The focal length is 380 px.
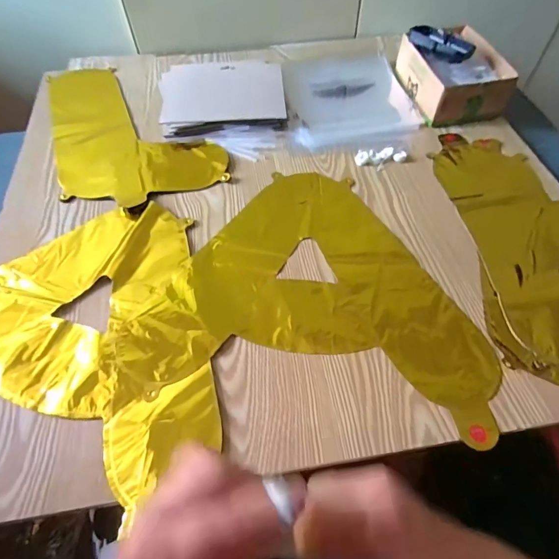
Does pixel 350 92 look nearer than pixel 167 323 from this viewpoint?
No

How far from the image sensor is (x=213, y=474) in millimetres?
194

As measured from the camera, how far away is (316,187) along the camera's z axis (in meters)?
0.552

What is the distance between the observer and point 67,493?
1.116 ft

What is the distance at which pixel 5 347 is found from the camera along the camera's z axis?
0.412 meters

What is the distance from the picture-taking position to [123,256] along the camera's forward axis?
48.0cm

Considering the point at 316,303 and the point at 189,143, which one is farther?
the point at 189,143

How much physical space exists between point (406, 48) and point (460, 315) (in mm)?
510

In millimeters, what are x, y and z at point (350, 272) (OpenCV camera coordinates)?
(89, -8, 469)

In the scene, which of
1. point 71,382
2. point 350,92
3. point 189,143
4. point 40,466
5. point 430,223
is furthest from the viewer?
point 350,92

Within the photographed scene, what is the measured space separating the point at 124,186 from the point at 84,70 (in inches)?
14.53

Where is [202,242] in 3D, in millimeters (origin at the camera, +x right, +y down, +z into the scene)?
(-103, -50, 503)

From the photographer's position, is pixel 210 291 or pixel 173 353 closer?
pixel 173 353

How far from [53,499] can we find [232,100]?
2.067 ft

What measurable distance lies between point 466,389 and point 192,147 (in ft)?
1.694

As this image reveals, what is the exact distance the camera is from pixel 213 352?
1.341 feet

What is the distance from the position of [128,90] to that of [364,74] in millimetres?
444

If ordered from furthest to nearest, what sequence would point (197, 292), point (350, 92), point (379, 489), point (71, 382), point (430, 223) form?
1. point (350, 92)
2. point (430, 223)
3. point (197, 292)
4. point (71, 382)
5. point (379, 489)

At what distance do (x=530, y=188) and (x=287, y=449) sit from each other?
493 millimetres

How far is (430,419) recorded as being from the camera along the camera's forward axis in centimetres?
36.8

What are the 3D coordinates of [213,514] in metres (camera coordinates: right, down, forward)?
(-0.032, 0.113, 0.182)

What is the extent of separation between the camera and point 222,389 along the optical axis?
0.389m

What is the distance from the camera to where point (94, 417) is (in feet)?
1.223
